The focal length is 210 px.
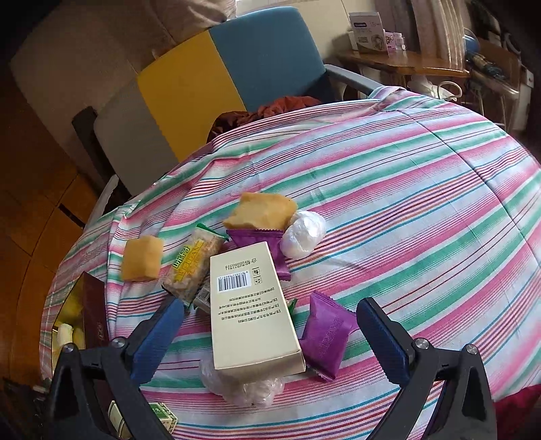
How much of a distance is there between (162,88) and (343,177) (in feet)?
2.804

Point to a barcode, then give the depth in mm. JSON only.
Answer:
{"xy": [234, 281], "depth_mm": 145}

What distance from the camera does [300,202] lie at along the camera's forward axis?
0.264 meters

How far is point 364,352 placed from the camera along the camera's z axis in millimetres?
145

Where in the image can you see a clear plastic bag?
(243,389)

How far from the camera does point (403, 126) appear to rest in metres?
0.283

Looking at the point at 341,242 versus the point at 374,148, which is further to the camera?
the point at 374,148

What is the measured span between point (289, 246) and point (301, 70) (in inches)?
31.65

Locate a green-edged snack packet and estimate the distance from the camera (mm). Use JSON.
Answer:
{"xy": [193, 267], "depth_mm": 238}

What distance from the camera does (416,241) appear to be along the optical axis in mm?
181

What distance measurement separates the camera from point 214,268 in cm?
15.9

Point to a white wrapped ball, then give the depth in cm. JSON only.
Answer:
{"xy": [303, 233], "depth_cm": 19.0}

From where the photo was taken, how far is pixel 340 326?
0.146 meters

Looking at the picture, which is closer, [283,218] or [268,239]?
[268,239]

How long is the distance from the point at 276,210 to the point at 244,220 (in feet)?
0.122

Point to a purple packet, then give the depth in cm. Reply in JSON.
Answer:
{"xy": [326, 338], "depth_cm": 14.4}

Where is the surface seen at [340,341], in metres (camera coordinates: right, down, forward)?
(0.055, 0.081, 0.141)

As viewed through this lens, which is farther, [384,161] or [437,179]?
[384,161]

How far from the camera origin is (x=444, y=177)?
20.2cm

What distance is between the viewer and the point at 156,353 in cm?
7.1

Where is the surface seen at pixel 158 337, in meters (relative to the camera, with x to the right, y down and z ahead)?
(-0.050, 0.045, 0.076)

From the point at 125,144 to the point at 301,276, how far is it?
3.419ft
